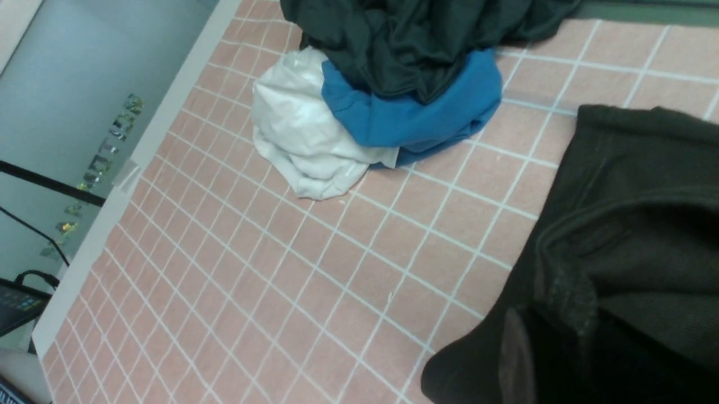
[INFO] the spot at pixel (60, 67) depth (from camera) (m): 1.240
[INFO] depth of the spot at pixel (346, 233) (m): 0.453
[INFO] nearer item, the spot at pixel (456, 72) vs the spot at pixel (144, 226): spot at pixel (456, 72)
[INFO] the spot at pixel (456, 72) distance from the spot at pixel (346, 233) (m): 0.166
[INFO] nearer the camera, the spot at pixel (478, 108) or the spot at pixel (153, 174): spot at pixel (478, 108)
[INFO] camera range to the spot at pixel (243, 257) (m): 0.537
